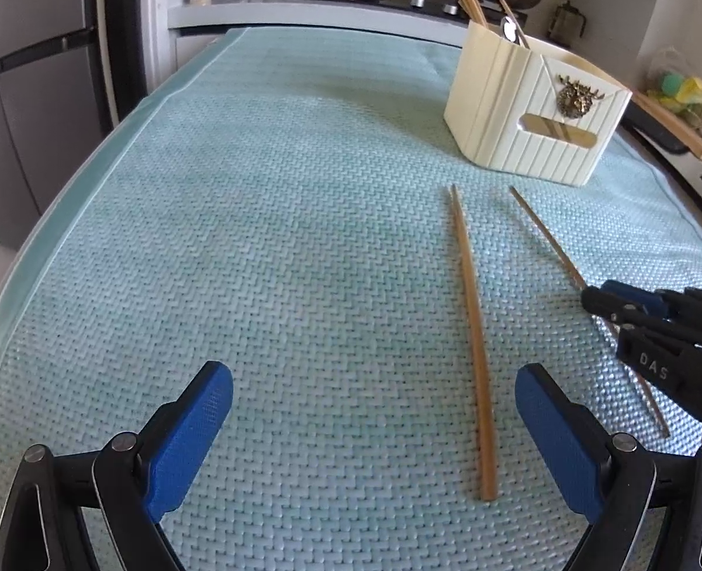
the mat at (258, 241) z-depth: 22.3 cm
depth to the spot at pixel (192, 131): 30.7 cm
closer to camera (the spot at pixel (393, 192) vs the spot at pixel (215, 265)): the spot at pixel (215, 265)
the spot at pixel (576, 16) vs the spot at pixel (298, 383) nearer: the spot at pixel (298, 383)
